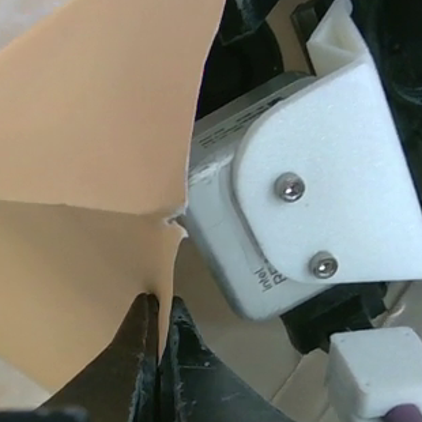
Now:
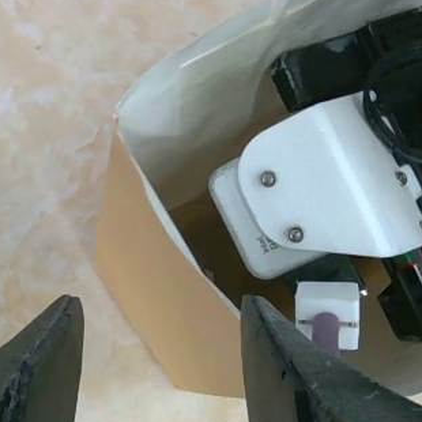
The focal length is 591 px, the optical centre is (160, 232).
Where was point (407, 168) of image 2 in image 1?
moved
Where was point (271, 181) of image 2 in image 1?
moved
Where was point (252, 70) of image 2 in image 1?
moved
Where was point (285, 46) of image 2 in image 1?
moved
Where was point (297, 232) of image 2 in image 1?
moved
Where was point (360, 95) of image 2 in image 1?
moved
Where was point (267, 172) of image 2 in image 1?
moved
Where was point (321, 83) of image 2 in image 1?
moved
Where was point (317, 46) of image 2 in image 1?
moved
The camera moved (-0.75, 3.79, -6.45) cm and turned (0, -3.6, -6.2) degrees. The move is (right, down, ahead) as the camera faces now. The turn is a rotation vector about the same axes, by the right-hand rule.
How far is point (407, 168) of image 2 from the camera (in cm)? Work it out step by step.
Match in image 1: it moved, so can't triangulate
Estimated depth ~ 20.5 cm
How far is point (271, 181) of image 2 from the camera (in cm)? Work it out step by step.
Match in image 1: it moved, so can't triangulate
Estimated depth ~ 19.2 cm
